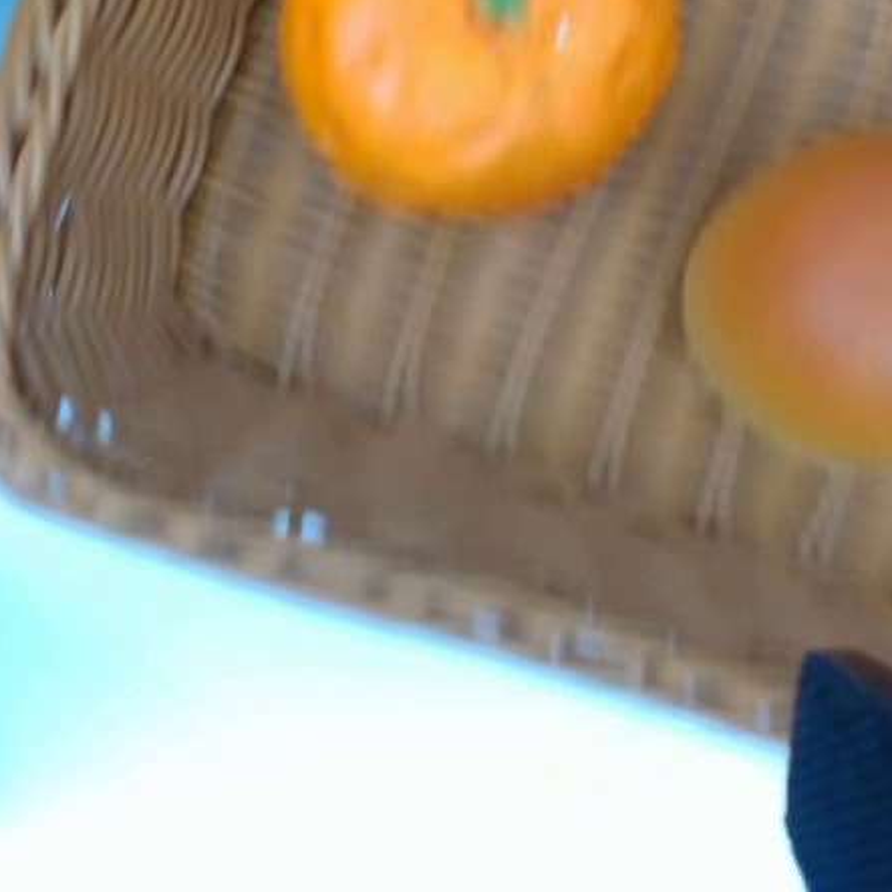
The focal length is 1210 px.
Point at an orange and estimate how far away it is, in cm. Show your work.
Pixel: (476, 67)
Edge pixels: (282, 71), (673, 71)
Span in pixels = 673 - 282 = 391 px
True span ≈ 8.0 cm
Depth = focal length · true span / span in pixels = 1210 · 8.0 / 391 = 24.8 cm
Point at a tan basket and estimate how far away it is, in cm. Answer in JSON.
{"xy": [443, 427], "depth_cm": 29.1}
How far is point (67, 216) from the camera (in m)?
0.240
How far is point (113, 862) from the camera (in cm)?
28.7
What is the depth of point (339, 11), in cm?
24.0
